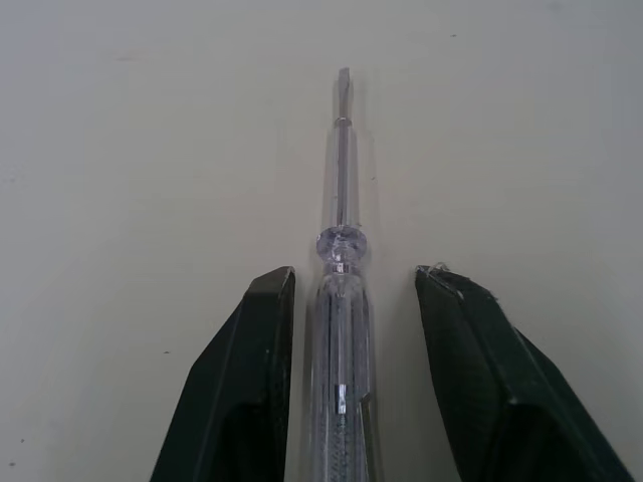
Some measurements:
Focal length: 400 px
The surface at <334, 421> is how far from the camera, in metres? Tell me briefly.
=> 0.083 m.
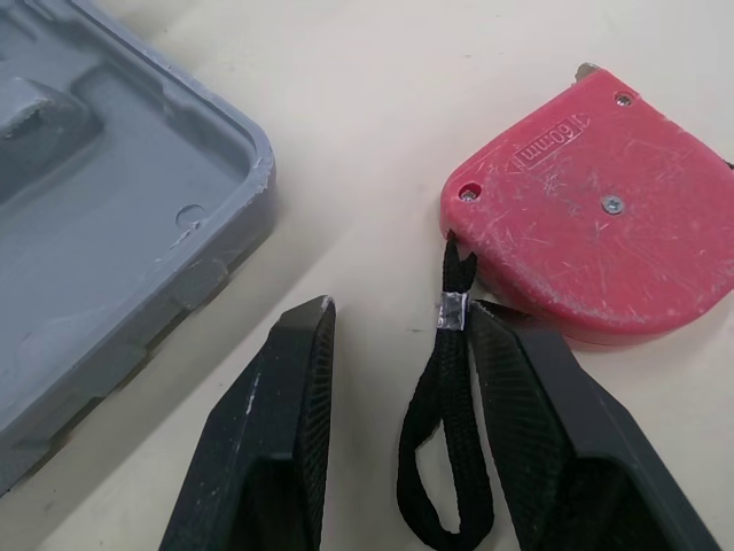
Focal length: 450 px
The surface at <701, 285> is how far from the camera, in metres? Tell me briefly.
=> 0.092 m.
